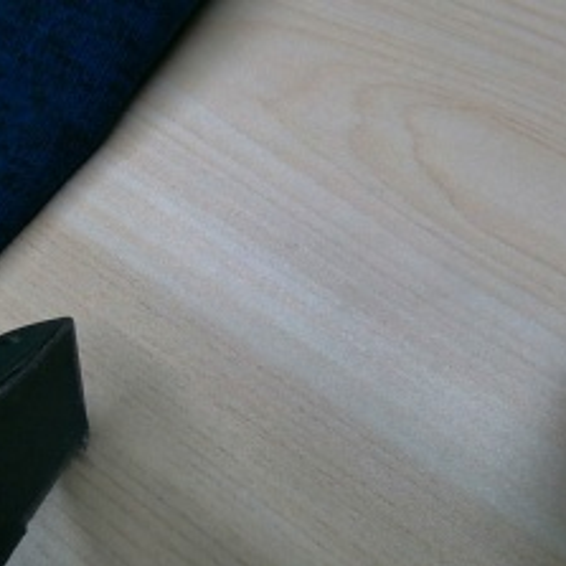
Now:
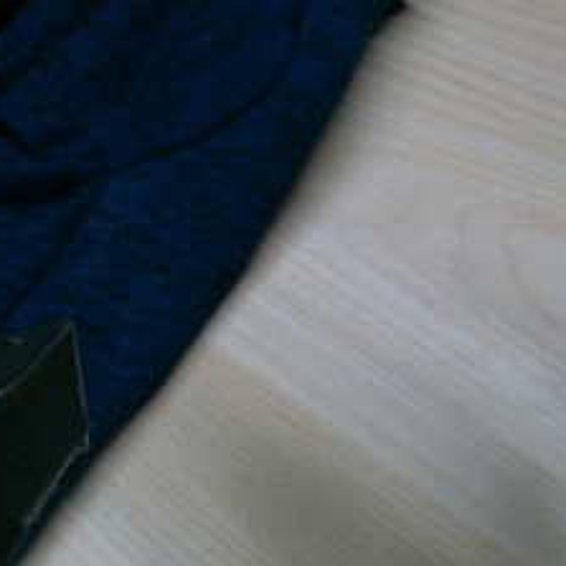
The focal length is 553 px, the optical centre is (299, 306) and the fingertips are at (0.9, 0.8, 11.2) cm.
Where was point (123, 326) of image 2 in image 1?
out of view
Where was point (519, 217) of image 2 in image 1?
[423, 96]
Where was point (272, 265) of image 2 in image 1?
[139, 137]
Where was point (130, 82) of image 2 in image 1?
out of view
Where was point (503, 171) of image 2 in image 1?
[408, 51]
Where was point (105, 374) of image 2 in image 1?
out of view
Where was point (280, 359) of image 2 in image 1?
[138, 236]
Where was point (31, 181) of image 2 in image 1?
out of view
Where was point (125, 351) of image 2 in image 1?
out of view
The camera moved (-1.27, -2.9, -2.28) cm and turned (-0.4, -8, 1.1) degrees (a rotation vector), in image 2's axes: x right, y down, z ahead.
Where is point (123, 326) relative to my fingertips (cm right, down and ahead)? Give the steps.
Same point in image 1: out of view, so can't triangulate
Depth by eye ~ 15.0 cm
Right of the camera = (x - centre x) * depth / focal length = (123 - 299) * 15.0 / 553 = -4.8 cm
Down from the camera = (y - centre y) * depth / focal length = (326 - 306) * 15.0 / 553 = 0.5 cm
Offset = (right, down, depth) - fingertips = (-4.8, 0.5, 15.0) - (0.9, 0.8, 11.2) = (-5.7, -0.3, 3.8) cm
Between the fingers? no
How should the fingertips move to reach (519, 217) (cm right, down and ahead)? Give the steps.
Same point in image 1: (423, 96)
Lens distortion: small
With the camera's turn undone = (423, 96) rotated by (0.4, 8, -1.1) degrees = (503, 79)
Disparity in y = 79 - 217 = -138 px
Pixels from centre = 79 - 306 = -227 px
Depth = (focal length * move down - pixels from centre * move ahead) / disparity = (553 * (-2.9) - (-227) * (-2.28)) / (-138) = (-1603.7 - 517.56) / (-138) = -2121.26 / (-138) = 15.4 cm
Right of the camera = (x - centre x) * depth / focal length = (519 - 299) * 15.4 / 553 = 6.1 cm
Down from the camera = (y - centre y) * depth / focal length = (217 - 306) * 15.4 / 553 = -2.5 cm
Offset = (right, down, depth) - fingertips = (6.1, -2.5, 15.4) - (0.9, 0.8, 11.2) = (5.2, -3.3, 4.2) cm
Between the fingers? no
